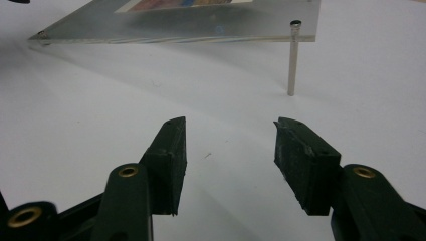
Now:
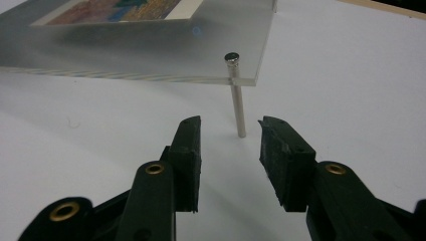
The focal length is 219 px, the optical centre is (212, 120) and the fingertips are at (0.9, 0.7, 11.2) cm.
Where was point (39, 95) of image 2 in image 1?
[125, 65]
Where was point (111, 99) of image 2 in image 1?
[182, 68]
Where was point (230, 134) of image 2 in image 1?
[280, 93]
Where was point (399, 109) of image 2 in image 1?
out of view
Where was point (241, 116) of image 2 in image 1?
[293, 77]
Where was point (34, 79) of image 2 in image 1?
[118, 54]
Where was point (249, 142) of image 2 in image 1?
[298, 99]
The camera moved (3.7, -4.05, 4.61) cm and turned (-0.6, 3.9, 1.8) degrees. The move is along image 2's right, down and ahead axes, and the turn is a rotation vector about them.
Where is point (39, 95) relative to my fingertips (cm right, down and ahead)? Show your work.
Same point in image 1: (125, 65)
Lens distortion: small
With the camera's turn undone = (125, 65) rotated by (0.6, -3.9, -1.8) degrees = (105, 64)
Parallax in x = 105 - 39 = 66 px
Pixels from centre = 105 - 212 = -107 px
Depth = (focal length * move right - pixels from centre * move ahead) / parallax = (219 * 3.7 - (-107) * 4.61) / 66 = (810.3 - (-493.27)) / 66 = 1303.57 / 66 = 19.8 cm
Right of the camera = (x - centre x) * depth / focal length = (39 - 212) * 19.8 / 219 = -15.6 cm
Down from the camera = (y - centre y) * depth / focal length = (95 - 120) * 19.8 / 219 = -2.3 cm
From the fingertips = (right, down, depth) - fingertips = (-15.6, -2.3, 19.8) - (0.9, 0.7, 11.2) = (-16.5, -3.0, 8.6) cm
Between the fingers? no
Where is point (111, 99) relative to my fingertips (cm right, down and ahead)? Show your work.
Same point in image 1: (182, 68)
Lens distortion: small
With the camera's turn undone = (182, 68) rotated by (0.6, -3.9, -1.8) degrees = (165, 66)
Parallax in x = 165 - 111 = 54 px
Pixels from centre = 165 - 212 = -47 px
Depth = (focal length * move right - pixels from centre * move ahead) / parallax = (219 * 3.7 - (-47) * 4.61) / 54 = (810.3 - (-216.67)) / 54 = 1026.97 / 54 = 19.0 cm
Right of the camera = (x - centre x) * depth / focal length = (111 - 212) * 19.0 / 219 = -8.8 cm
Down from the camera = (y - centre y) * depth / focal length = (99 - 120) * 19.0 / 219 = -1.8 cm
From the fingertips = (right, down, depth) - fingertips = (-8.8, -1.8, 19.0) - (0.9, 0.7, 11.2) = (-9.7, -2.5, 7.8) cm
Between the fingers? no
